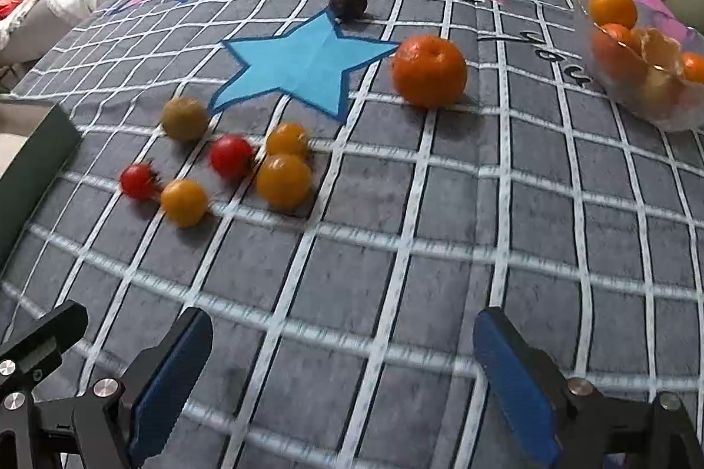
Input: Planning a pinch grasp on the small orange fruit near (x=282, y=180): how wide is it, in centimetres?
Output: 2.3 centimetres
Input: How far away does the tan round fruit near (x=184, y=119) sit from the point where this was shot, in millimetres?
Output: 171 millimetres
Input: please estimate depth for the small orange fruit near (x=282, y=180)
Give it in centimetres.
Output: 14.4 centimetres
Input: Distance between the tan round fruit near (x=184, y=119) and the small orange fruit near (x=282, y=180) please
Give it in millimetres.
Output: 73 millimetres
